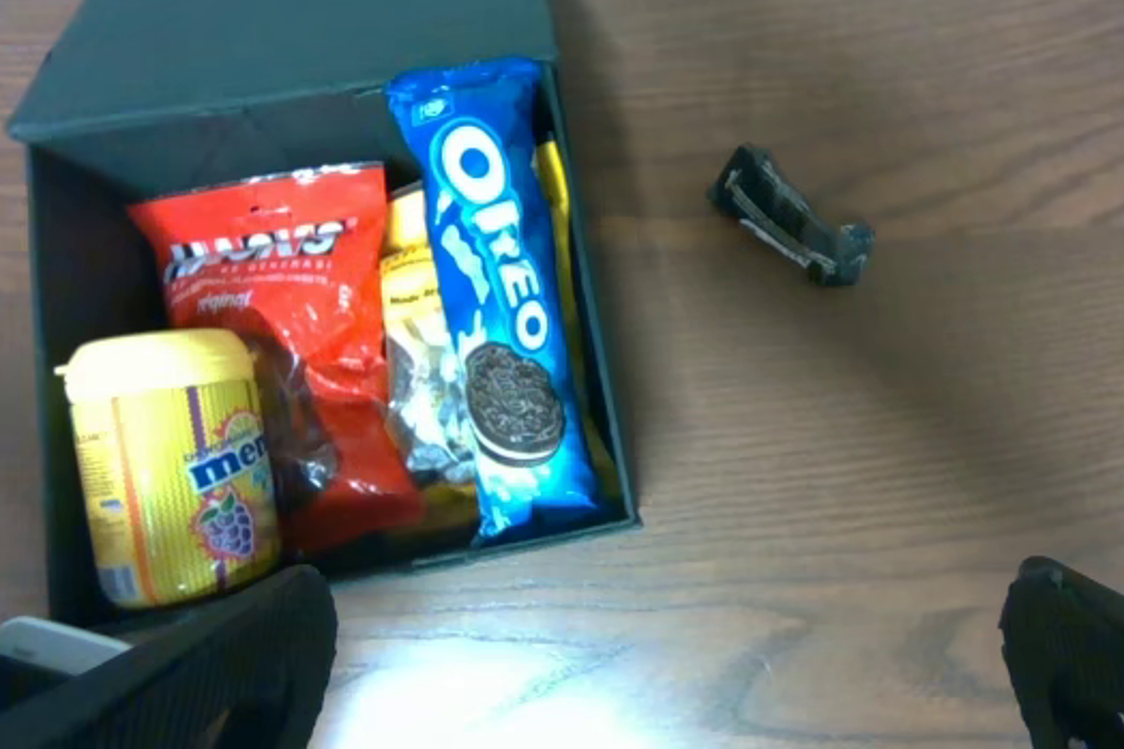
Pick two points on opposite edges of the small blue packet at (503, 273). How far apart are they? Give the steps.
Actual size: about 17.0 cm
Endpoints: (460, 67), (556, 519)
Apparent size = sqrt((556 - 460)^2 + (519 - 67)^2) = 462 px
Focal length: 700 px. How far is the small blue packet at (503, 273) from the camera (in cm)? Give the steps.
Distance from the camera = focal length * actual size / apparent size = 700 * 17.0 / 462 = 25.8 cm
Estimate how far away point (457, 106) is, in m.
0.252
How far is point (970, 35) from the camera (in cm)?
37.5
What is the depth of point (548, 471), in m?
0.241
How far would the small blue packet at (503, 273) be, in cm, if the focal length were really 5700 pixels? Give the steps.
Distance from the camera = focal length * actual size / apparent size = 5700 * 17.0 / 462 = 209.7 cm
